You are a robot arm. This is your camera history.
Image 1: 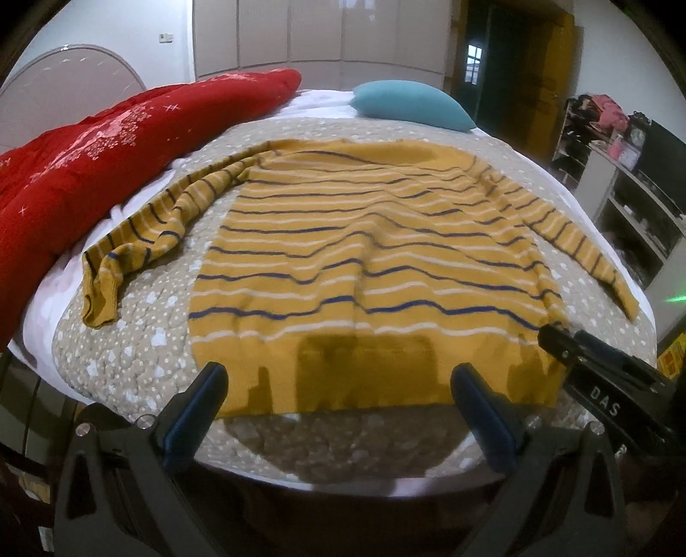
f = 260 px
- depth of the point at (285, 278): 0.218 metres
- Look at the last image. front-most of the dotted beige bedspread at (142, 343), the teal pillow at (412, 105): The dotted beige bedspread
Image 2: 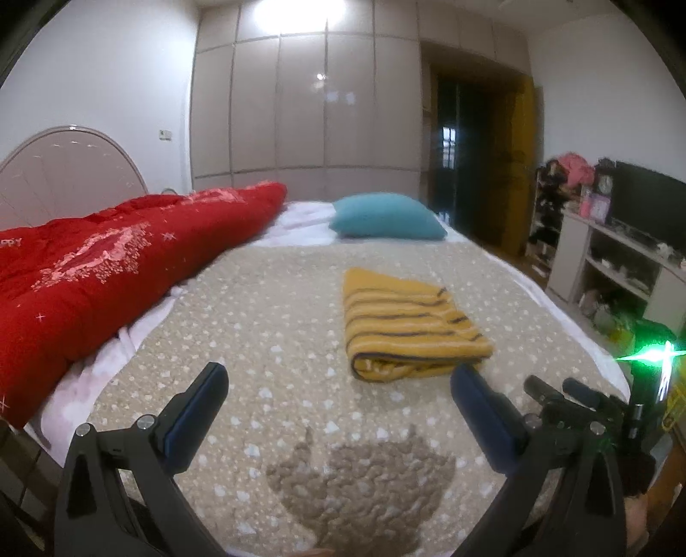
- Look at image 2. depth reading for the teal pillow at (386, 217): 0.895 metres
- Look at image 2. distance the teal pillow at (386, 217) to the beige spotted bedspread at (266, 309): 0.571 metres
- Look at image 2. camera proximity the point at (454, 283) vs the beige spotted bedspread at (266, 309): The beige spotted bedspread at (266, 309)
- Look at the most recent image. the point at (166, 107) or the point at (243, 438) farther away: The point at (166, 107)
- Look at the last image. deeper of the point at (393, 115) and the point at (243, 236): The point at (393, 115)
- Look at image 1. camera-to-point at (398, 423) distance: 0.164 metres
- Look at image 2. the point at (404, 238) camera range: 0.912 metres
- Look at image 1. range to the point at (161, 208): 0.291 metres
